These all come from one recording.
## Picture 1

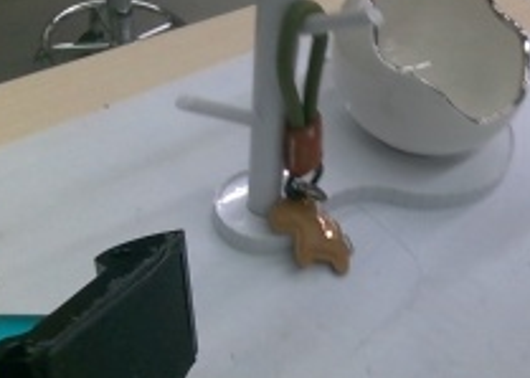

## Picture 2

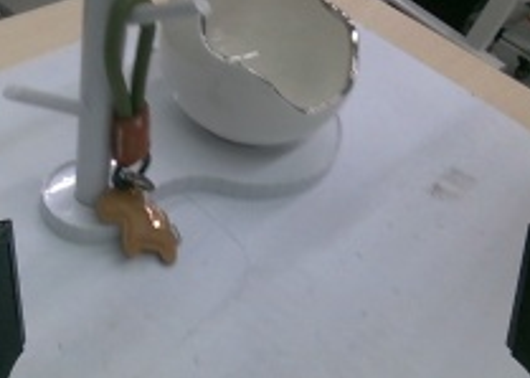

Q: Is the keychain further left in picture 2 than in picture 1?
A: Yes.
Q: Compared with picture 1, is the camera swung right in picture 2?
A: Yes.
